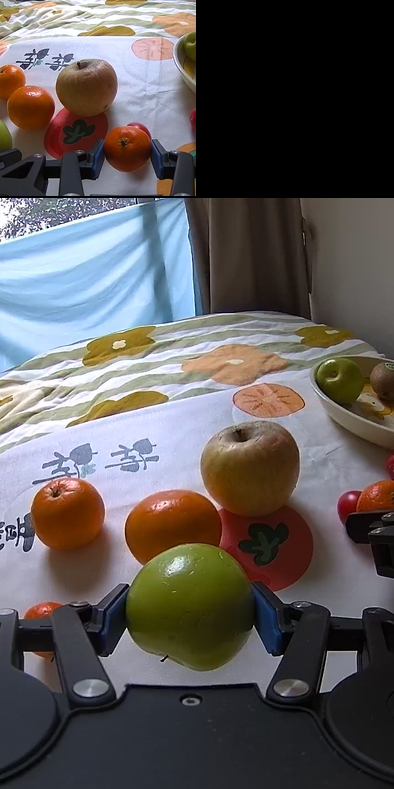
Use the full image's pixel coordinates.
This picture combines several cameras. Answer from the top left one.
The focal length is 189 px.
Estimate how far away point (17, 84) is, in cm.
25.0
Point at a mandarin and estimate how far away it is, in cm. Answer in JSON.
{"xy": [127, 147], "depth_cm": 12.3}
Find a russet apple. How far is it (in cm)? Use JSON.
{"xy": [87, 87], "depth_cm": 19.8}
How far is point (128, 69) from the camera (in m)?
0.295
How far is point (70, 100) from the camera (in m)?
0.204
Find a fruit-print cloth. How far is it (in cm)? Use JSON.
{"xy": [148, 84], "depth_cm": 26.7}
